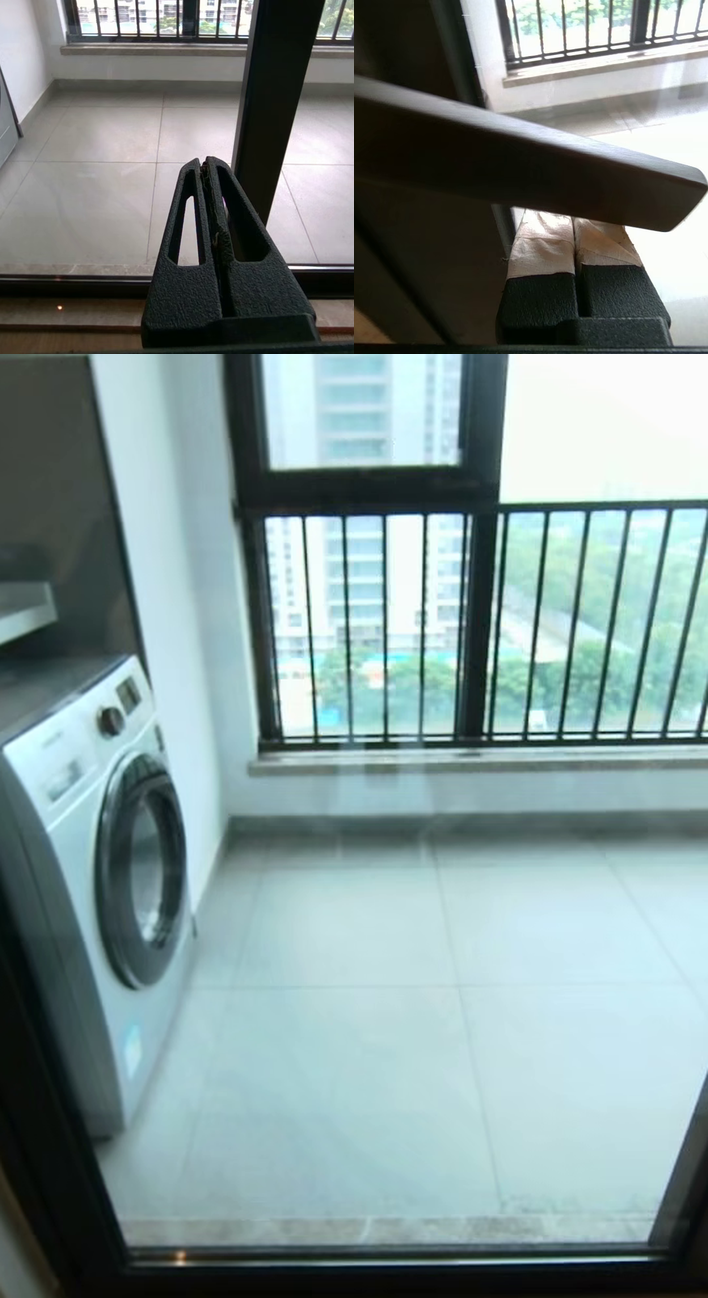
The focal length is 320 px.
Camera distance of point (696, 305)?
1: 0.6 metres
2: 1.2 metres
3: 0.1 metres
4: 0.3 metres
2
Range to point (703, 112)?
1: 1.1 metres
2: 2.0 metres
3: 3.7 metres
2
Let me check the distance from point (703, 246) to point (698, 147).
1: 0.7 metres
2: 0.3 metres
1
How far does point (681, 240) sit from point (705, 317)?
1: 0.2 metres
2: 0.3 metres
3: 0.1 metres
2
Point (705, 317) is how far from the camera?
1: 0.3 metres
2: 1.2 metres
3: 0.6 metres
2
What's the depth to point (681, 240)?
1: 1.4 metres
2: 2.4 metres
1
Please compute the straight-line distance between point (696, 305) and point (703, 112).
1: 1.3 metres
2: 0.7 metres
1
